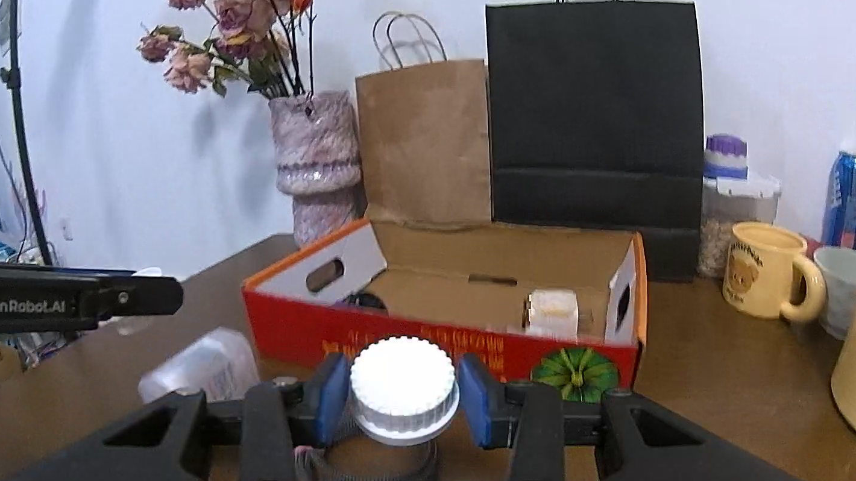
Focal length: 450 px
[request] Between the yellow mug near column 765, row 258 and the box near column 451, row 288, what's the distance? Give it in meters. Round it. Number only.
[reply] 0.35
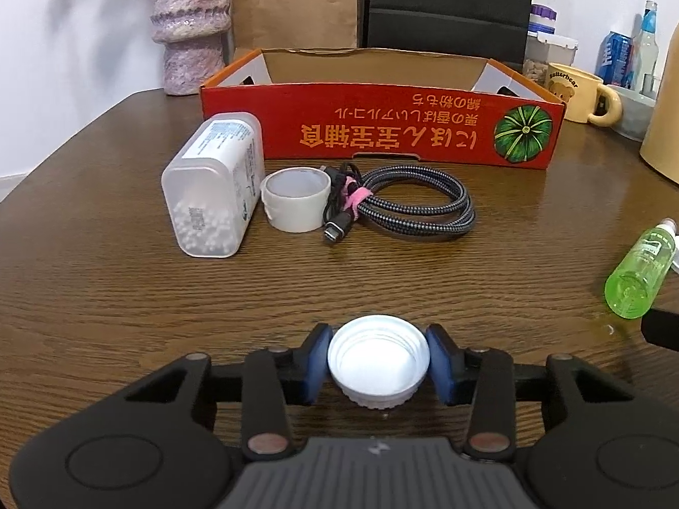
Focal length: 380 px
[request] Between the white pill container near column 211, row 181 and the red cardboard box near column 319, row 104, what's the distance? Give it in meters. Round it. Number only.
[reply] 0.14
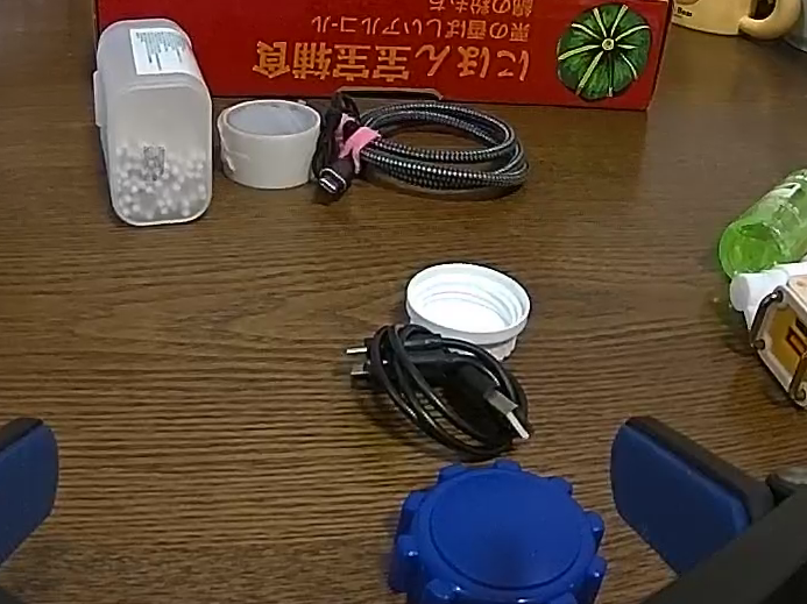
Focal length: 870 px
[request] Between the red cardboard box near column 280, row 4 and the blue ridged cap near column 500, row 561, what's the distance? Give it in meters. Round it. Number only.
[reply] 0.33
